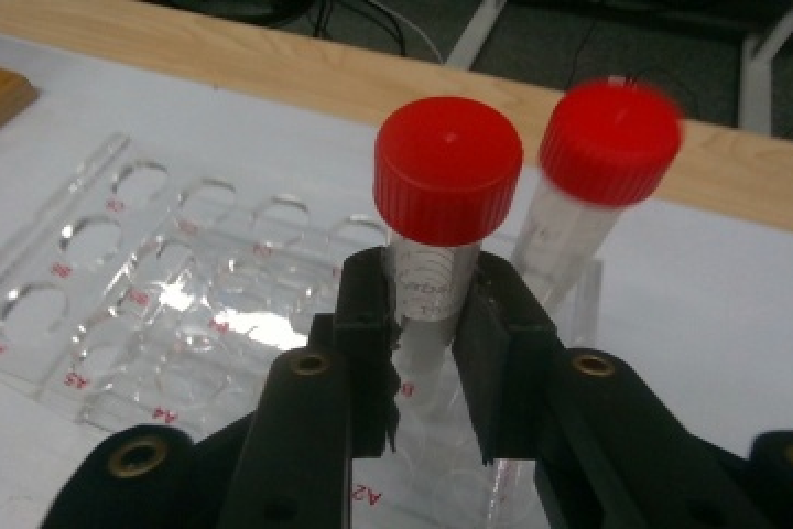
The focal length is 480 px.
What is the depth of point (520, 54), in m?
1.370
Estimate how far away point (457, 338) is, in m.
0.094
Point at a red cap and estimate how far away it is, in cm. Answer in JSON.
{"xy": [450, 146], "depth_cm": 5.1}
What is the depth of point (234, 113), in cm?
27.3
